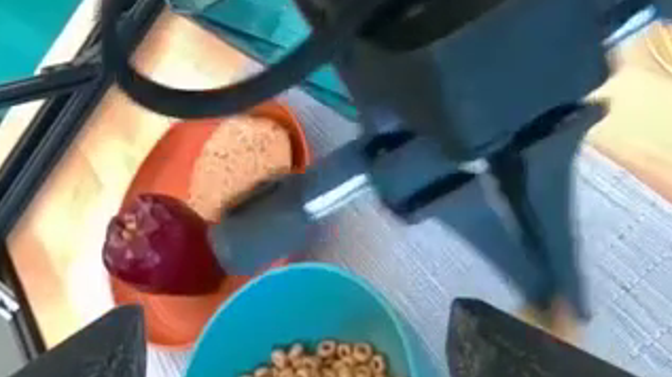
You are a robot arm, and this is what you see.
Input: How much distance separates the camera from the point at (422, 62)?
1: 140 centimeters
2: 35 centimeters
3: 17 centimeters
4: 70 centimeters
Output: 3
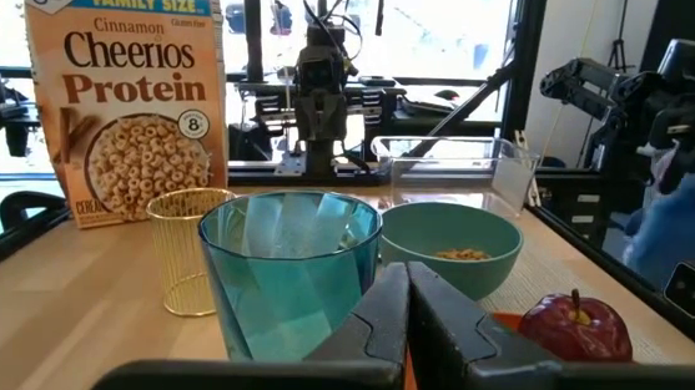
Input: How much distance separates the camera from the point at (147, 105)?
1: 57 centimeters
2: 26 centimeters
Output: 1
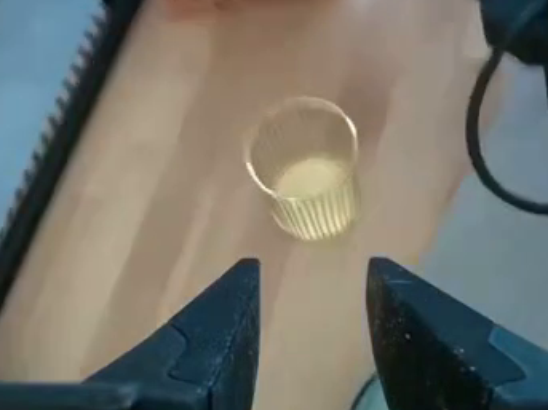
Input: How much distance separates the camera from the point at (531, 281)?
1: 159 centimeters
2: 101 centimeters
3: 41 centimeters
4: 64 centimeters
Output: 3
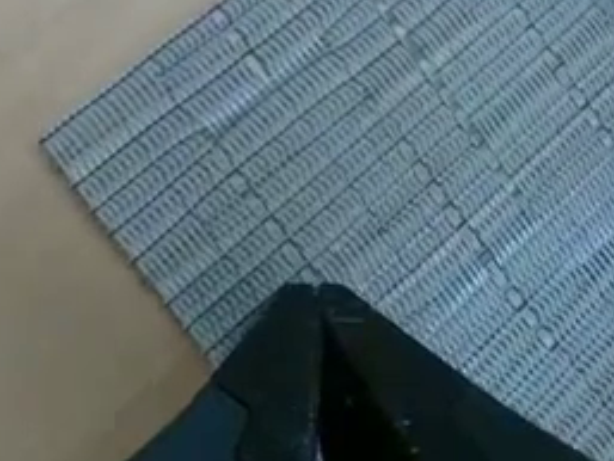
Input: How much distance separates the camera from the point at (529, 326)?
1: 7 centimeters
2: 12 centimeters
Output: 2
